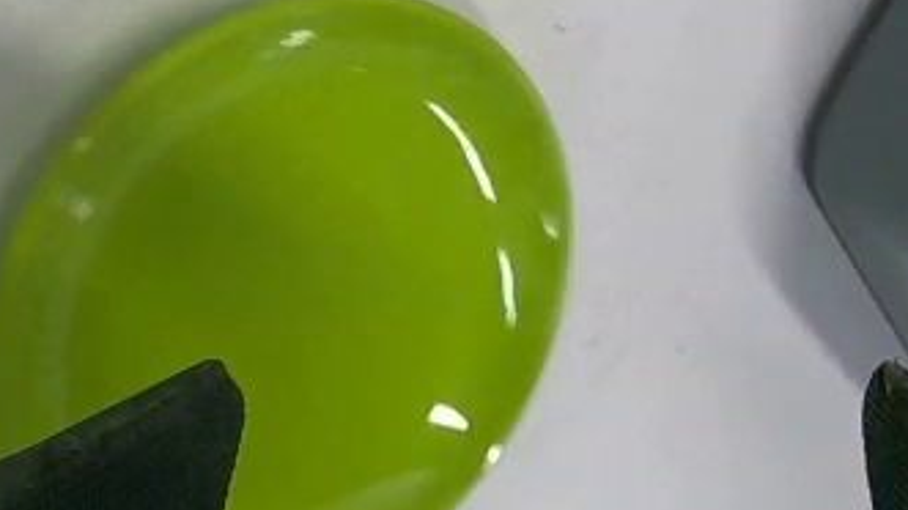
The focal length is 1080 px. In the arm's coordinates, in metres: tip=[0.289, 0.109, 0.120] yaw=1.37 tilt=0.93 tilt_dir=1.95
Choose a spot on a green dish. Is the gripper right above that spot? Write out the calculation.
Green dish: pixel (316, 198)
Where the gripper would land: (166, 196)
Gap right in the image ≈ 0.034 m
Gap up in the image ≈ -0.009 m
Image right, in the arm's axes = (cos(yaw), sin(yaw)) = (cos(1.37), sin(1.37)) = (0.199, 0.980)
Image up, in the arm's axes = (-sin(yaw), cos(yaw)) = (-0.980, 0.199)
Move = gap right × image right + gap up × image up = 0.034 × (0.199, 0.980) + (-0.009) × (-0.980, 0.199) = (0.016, 0.032) m
Target = tip + move = (0.289, 0.109) + (0.016, 0.032) = (0.305, 0.141) m
Distance to move = √(0.016² + 0.032²) = 0.036 m
Lined up (within 0.02 m)? 0.036 ≥ 0.02, so no
